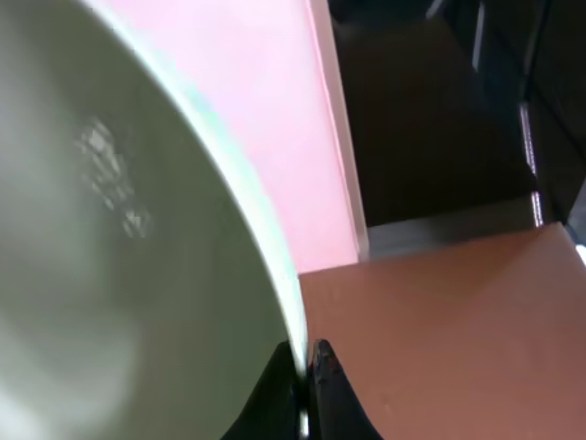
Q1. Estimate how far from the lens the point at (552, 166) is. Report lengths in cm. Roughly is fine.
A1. 76 cm

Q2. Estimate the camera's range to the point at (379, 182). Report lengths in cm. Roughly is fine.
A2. 74 cm

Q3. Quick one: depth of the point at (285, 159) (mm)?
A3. 647 mm

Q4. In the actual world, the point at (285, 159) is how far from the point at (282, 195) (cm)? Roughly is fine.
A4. 8 cm

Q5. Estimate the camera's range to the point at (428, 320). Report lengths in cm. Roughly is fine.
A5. 78 cm

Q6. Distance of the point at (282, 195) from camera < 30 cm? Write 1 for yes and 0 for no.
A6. 0

